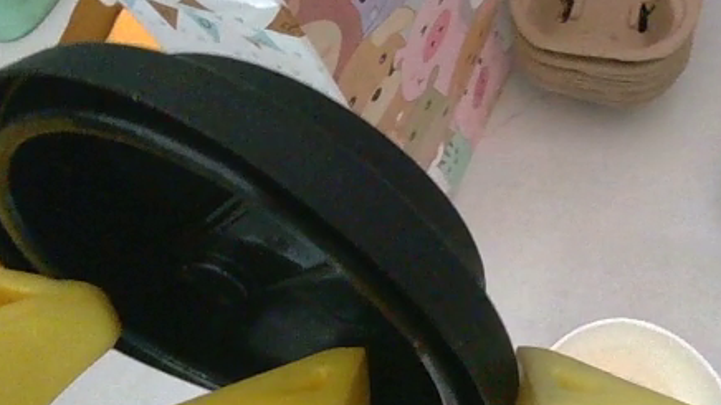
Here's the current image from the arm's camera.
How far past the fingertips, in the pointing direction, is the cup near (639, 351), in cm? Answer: 13.8 cm
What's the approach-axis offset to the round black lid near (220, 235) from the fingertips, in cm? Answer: 2.5 cm
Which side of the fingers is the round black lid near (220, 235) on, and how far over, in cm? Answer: left by 3.8 cm
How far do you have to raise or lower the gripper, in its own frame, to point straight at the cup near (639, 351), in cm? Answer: down by 12.7 cm
